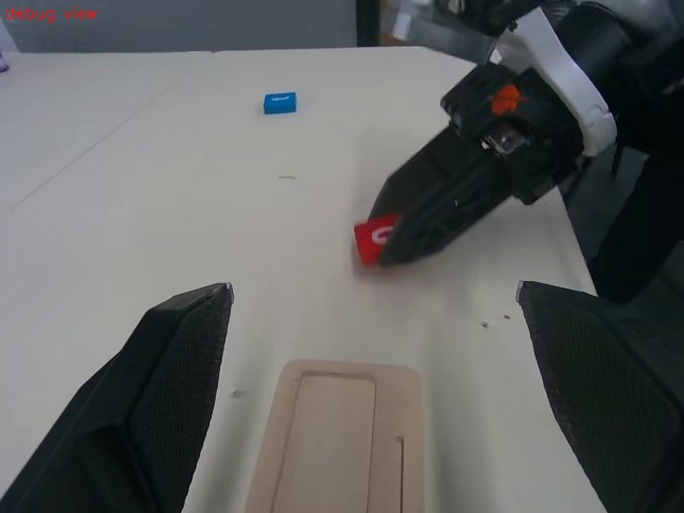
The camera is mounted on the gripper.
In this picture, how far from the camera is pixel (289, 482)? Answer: 15.7 centimeters
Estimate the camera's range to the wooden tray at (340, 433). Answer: 17.0 centimeters
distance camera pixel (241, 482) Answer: 15.9 centimeters
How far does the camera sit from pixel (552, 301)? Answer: 8.7 centimeters
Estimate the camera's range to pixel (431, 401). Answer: 18.1 centimeters
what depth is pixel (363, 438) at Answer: 16.8 centimeters
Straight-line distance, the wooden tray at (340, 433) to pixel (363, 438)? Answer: 1.0 centimeters
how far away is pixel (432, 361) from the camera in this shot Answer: 19.6 centimeters
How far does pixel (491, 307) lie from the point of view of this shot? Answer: 21.8 centimeters
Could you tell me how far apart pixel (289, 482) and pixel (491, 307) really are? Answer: 12.9 centimeters
